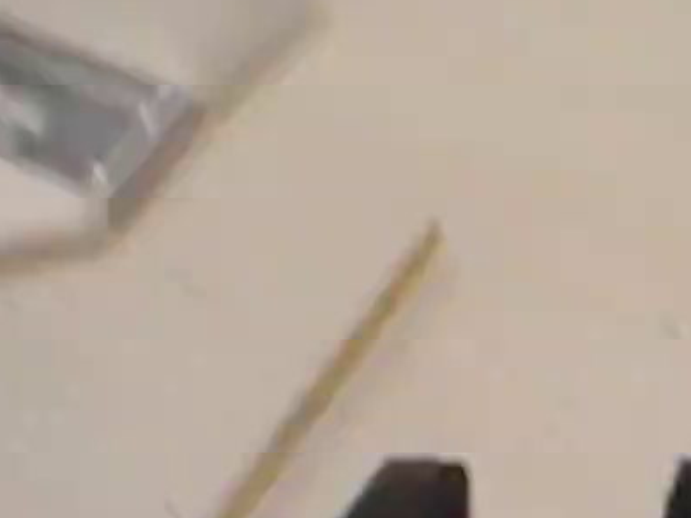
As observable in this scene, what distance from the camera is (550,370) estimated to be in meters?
0.269

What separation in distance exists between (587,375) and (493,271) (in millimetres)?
28

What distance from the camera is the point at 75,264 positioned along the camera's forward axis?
0.302 metres

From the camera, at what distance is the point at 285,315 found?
0.286m

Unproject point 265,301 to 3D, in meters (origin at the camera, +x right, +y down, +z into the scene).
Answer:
(-0.014, 0.008, 0.289)

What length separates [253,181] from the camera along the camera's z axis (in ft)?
0.998

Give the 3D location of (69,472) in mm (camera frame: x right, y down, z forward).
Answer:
(-46, 36, 277)

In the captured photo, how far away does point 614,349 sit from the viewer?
26.9 centimetres

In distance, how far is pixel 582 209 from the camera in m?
0.286

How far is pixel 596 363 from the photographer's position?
10.57 inches

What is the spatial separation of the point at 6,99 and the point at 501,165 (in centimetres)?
10.2

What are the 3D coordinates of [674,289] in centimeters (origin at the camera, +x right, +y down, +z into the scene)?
(5.7, 0.5, 27.3)

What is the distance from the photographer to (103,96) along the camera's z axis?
32.2 cm

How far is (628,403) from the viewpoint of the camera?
26.3 centimetres
